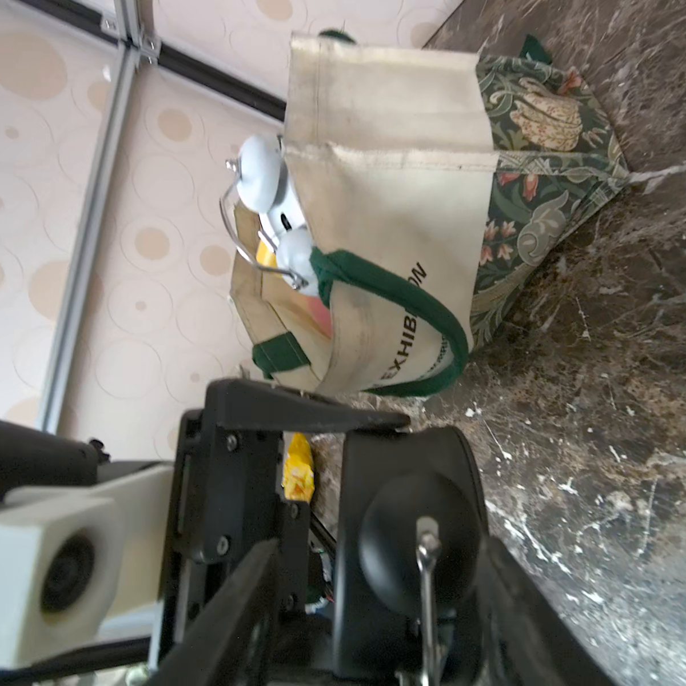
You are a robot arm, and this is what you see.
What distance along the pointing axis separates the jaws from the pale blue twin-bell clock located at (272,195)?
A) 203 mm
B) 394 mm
A
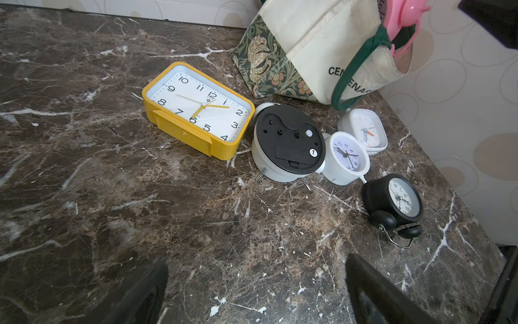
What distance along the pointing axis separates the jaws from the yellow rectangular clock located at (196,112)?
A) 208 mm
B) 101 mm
A
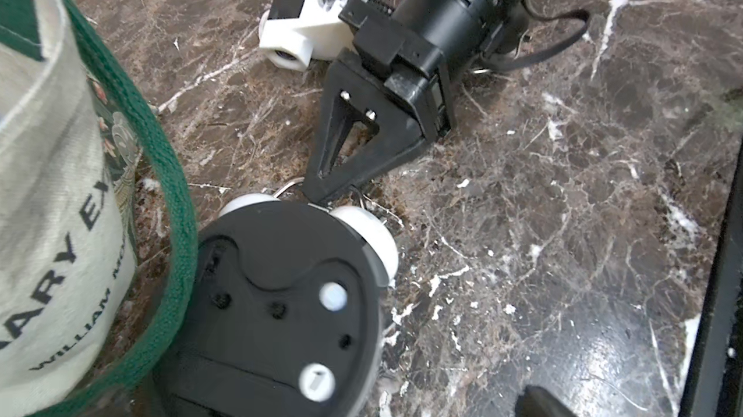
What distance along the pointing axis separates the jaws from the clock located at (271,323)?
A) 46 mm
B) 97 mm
A
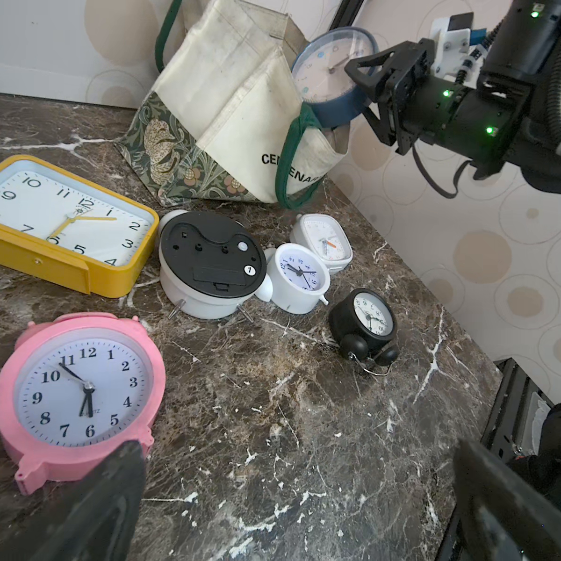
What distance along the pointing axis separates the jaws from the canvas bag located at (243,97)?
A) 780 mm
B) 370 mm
B
